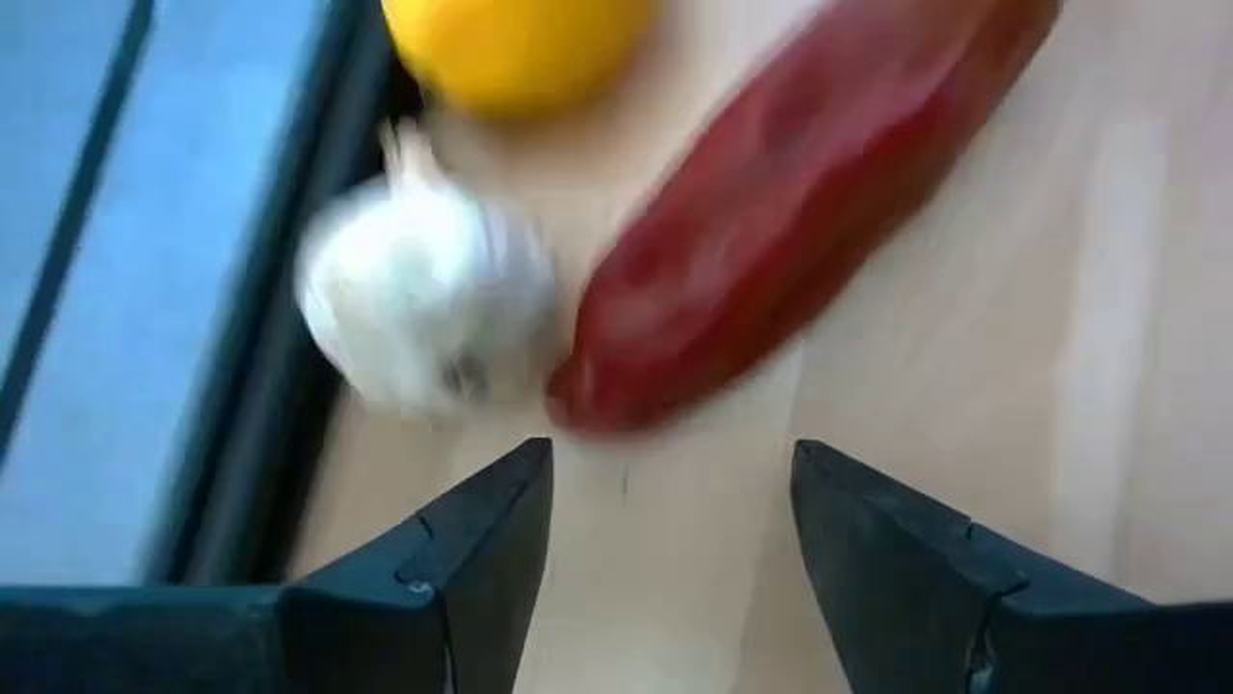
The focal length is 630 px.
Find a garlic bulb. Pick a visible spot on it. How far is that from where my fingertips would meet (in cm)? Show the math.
Where the fingertips would meet: pixel (679, 462), depth ~ 11.0 cm
Garlic bulb: pixel (426, 290), depth ~ 10.7 cm
Ahead = object depth - fingertip depth = 10.7 - 11.0 = -0.3 cm
Right of the fingertips ~ -4.4 cm
Down from the fingertips ~ -3.0 cm
Distance = sqrt(ahead**2 + right**2 + down**2) = sqrt((-0.3)**2 + (-4.4)**2 + (-3.0)**2) = 5.3 cm
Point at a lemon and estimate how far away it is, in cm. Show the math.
Location: (515, 45)
Opposite edges: (403, 61), (625, 61)
Size in pixels = 625 - 403 = 222 px
Real size ~ 4.5 cm
Depth = focal length * real size / size in pixels = 630 * 4.5 / 222 = 12.8 cm
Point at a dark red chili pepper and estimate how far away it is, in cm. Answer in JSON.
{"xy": [790, 203], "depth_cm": 10.4}
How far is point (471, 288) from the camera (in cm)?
11.0
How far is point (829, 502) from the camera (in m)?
0.090
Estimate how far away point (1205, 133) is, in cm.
12.4
